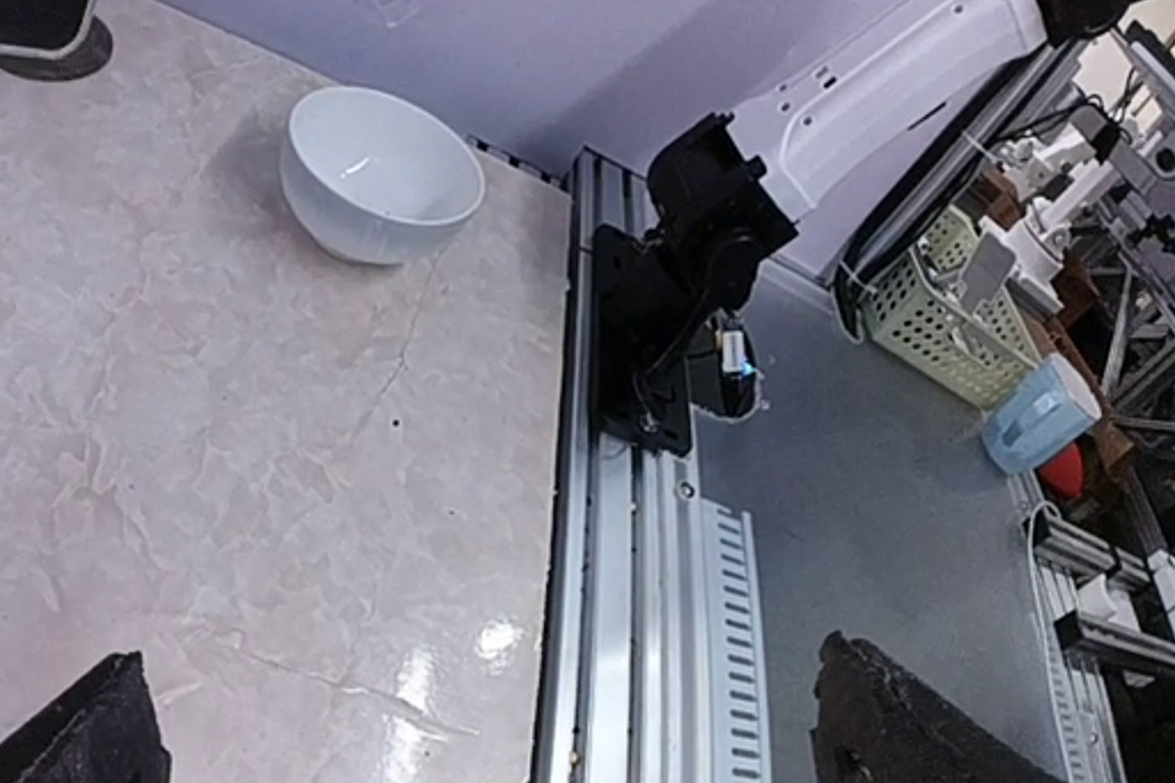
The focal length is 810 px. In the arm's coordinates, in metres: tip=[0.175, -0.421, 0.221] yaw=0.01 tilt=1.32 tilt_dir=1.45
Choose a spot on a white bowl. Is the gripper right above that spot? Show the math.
White bowl: at (407, 177)
Spot straight below the gripper: below the image
Error right in the image ≈ 0.036 m
Error up in the image ≈ 0.374 m
Image right, in the arm's axes = (cos(yaw), sin(yaw)) = (cos(0.01), sin(0.01)) = (1.000, 0.010)
Image up, in the arm's axes = (-sin(yaw), cos(yaw)) = (-0.010, 1.000)
Move = error right × image right + error up × image up = 0.036 × (1.000, 0.010) + 0.374 × (-0.010, 1.000) = (0.032, 0.374) m
New position = tip + move = (0.175, -0.421) + (0.032, 0.374) = (0.207, -0.047) m
Length of the move = √(0.032² + 0.374²) = 0.375 m
Lined up (within 0.02 m)? 0.375 ≥ 0.02, so no
